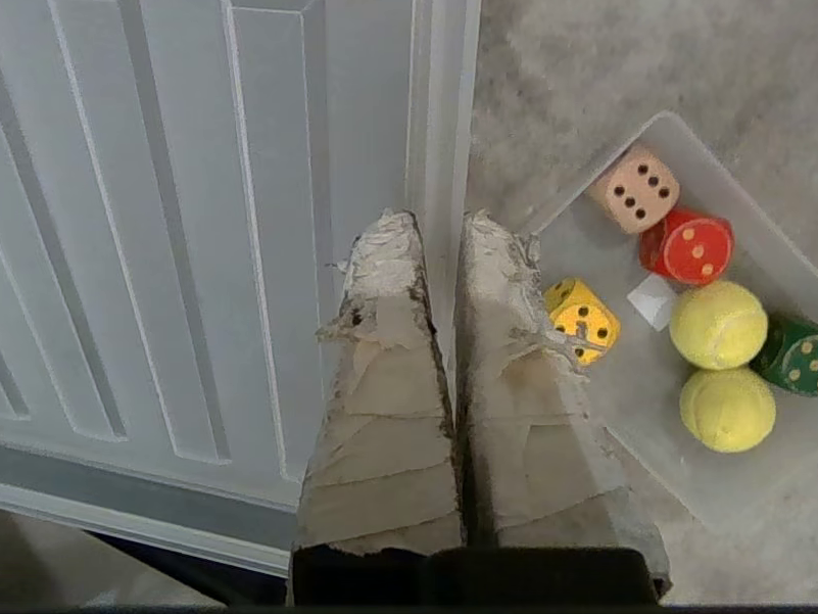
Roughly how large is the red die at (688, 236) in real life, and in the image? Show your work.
Real size ≈ 4.7 cm
Edges: (676, 280), (695, 213)
Apparent size = sqrt((695 - 676)^2 + (280 - 213)^2) = 70 px
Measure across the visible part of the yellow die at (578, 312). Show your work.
Real size ≈ 5.9 cm
Edges: (557, 283), (606, 351)
Apparent size = sqrt((606 - 557)^2 + (351 - 283)^2) = 84 px
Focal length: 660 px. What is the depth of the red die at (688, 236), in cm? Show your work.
Distance = focal length * real size / apparent size = 660 * 4.7 / 70 = 44.3 cm
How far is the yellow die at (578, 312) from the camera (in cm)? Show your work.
Distance = focal length * real size / apparent size = 660 * 5.9 / 84 = 46.4 cm
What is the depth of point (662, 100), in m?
0.474
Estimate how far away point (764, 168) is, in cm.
47.9
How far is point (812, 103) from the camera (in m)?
0.469
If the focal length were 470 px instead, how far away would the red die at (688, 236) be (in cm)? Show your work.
Distance = focal length * real size / apparent size = 470 * 4.7 / 70 = 31.6 cm
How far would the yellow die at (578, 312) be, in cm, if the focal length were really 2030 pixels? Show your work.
Distance = focal length * real size / apparent size = 2030 * 5.9 / 84 = 142.6 cm
